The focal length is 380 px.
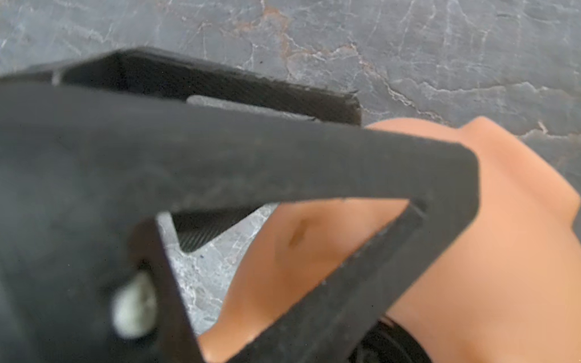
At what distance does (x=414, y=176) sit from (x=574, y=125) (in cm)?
14.6

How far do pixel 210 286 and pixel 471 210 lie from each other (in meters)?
0.16

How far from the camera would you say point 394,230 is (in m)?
0.07

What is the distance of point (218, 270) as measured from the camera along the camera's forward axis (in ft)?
0.69

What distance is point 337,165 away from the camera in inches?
2.39

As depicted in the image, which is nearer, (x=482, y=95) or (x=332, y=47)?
(x=482, y=95)

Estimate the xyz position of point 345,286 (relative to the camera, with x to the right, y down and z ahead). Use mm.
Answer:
(11, 18, 71)

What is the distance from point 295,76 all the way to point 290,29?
2.5cm

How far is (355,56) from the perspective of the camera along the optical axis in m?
0.20

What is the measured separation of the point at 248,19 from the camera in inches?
8.45

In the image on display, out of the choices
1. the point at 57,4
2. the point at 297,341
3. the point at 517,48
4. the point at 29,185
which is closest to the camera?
the point at 29,185

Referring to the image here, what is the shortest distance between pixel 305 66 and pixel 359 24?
0.117ft

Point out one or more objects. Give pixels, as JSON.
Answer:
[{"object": "pink pig", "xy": [516, 285]}]

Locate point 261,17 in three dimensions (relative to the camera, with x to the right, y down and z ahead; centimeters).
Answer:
(-1.5, -8.5, 21.2)

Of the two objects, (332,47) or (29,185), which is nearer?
(29,185)

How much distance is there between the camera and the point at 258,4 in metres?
0.21

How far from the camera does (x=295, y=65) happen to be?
8.05 inches

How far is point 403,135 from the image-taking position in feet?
0.22
